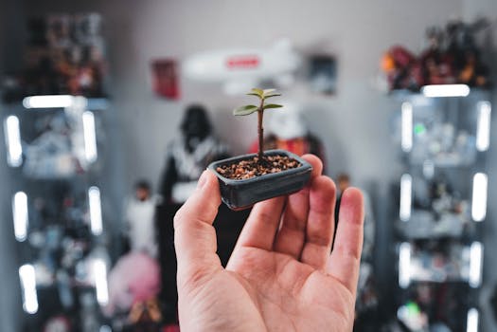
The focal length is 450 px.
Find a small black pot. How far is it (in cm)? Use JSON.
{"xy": [262, 182], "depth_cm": 27.1}
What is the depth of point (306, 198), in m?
0.316
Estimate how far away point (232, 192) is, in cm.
26.7
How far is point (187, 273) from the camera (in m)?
0.269
